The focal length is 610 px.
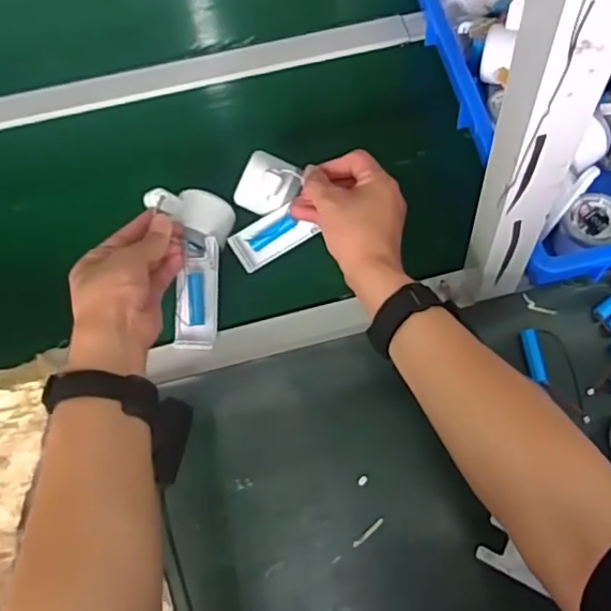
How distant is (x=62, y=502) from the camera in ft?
1.294

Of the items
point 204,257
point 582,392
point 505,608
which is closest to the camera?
point 505,608

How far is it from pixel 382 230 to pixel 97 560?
29.8 cm

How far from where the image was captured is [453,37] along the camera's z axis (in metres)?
0.622

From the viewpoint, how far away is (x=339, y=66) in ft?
2.469

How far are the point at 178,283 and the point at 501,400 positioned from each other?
0.336 meters

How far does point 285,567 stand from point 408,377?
0.199 meters

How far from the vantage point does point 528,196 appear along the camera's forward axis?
393 millimetres

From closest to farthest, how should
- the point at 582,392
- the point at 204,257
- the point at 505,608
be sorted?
the point at 505,608, the point at 582,392, the point at 204,257

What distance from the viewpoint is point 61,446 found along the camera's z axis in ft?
1.367

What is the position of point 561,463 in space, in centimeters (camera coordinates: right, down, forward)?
(16.1, 10.0, 36.1)

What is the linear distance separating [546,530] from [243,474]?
0.922 feet

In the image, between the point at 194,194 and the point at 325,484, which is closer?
the point at 325,484

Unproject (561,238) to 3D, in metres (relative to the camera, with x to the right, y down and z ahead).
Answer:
(0.246, -0.065, 0.549)

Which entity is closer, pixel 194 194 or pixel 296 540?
pixel 296 540

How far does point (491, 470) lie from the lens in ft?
1.280

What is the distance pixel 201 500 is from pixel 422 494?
19.3 centimetres

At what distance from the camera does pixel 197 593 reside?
53.4 cm

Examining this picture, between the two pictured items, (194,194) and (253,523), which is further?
(194,194)

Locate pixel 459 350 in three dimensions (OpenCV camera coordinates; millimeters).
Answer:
(111, 32, 422)

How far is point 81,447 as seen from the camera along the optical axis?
1.381 feet

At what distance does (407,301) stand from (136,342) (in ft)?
0.698

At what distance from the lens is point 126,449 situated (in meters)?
0.436
